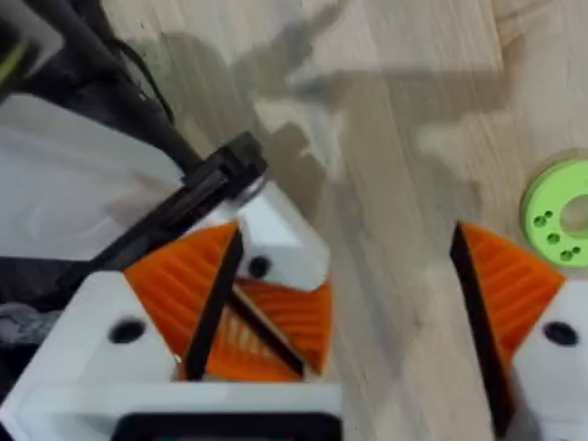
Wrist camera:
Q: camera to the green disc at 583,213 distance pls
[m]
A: 0.354
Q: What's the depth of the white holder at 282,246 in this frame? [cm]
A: 21.2
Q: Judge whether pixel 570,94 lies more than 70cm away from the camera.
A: no
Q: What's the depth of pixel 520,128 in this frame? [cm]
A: 34.8
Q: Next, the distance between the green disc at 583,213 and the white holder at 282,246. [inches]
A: 11.2
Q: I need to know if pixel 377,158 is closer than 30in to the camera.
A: yes
